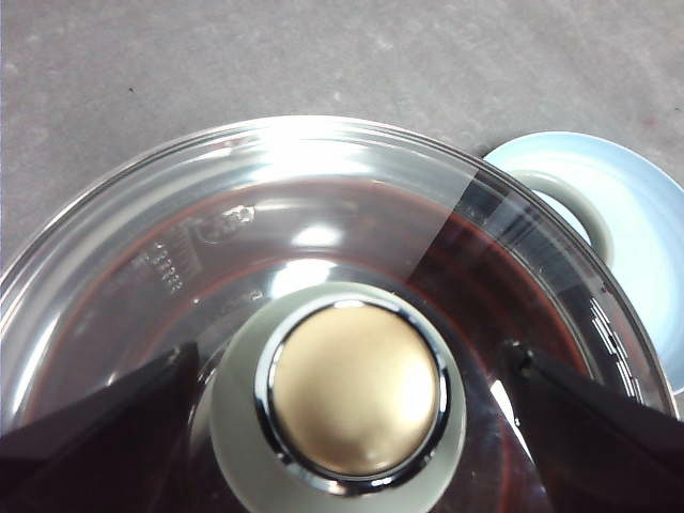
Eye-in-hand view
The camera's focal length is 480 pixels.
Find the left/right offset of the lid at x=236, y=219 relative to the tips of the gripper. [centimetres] 4.7 centimetres to the left or so.
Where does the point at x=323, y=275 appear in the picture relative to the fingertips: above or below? In the picture, the point at x=323, y=275 is above the fingertips.
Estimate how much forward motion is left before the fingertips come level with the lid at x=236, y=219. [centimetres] Roughly 8.0 centimetres.
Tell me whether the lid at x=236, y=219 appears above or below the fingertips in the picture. The lid at x=236, y=219 appears above the fingertips in the picture.
